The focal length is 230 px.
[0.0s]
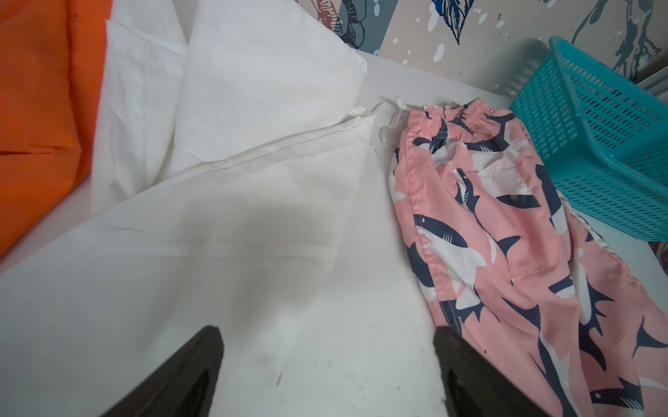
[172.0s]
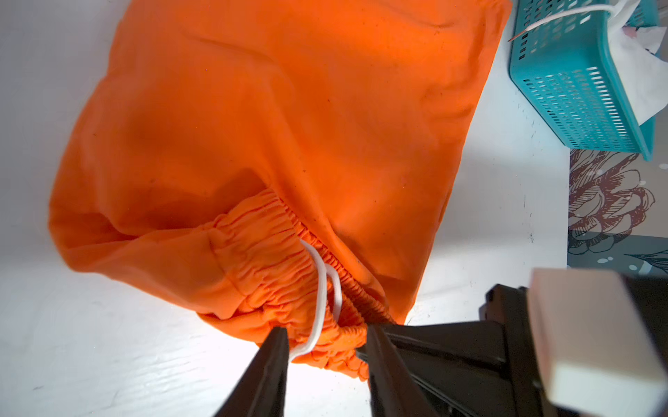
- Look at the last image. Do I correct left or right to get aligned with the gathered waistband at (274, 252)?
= left
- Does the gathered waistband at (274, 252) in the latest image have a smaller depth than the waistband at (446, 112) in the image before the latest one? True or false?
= true
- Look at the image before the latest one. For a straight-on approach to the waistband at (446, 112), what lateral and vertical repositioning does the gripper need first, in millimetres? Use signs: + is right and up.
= 169, 47
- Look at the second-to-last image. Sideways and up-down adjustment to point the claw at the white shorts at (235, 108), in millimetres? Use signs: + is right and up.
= -90, 65
